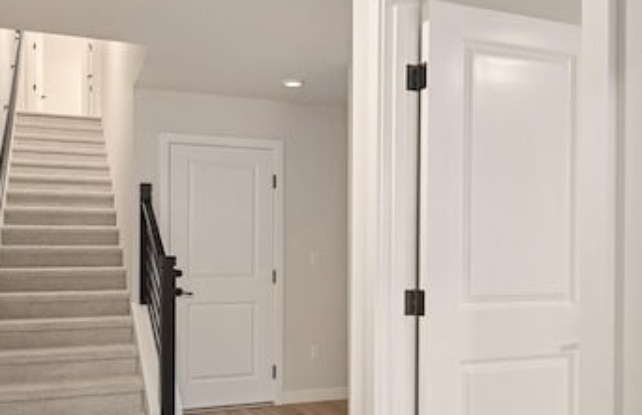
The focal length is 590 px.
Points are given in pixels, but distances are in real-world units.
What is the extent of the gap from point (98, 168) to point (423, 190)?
4.88m

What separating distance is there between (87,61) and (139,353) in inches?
215

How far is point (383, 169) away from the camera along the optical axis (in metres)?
1.97

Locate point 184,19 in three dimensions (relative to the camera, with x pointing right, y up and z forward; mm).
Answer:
(-709, 968, 3001)

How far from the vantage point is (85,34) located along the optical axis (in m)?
3.16

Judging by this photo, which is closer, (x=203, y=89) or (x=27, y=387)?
(x=27, y=387)

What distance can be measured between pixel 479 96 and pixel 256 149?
2.88 meters

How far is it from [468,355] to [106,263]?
360 centimetres

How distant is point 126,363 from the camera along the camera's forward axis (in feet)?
12.7

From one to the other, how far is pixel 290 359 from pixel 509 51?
3351 millimetres

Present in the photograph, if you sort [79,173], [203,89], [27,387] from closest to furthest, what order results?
[27,387], [203,89], [79,173]

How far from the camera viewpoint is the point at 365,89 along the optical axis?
2.09m

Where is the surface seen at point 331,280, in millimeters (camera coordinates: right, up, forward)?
(73, -623, 5016)

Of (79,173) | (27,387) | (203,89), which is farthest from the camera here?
(79,173)

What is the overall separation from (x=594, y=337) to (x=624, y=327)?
0.06m

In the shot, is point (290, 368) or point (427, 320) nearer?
point (427, 320)

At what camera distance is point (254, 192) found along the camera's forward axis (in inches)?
187

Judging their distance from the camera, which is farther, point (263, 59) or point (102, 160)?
point (102, 160)

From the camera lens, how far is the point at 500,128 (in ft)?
6.91

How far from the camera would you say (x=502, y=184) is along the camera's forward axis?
6.91 ft

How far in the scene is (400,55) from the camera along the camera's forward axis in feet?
6.51

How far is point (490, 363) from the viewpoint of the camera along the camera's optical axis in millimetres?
2077

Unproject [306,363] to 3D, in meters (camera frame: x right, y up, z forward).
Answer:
(-0.13, -1.30, 4.88)
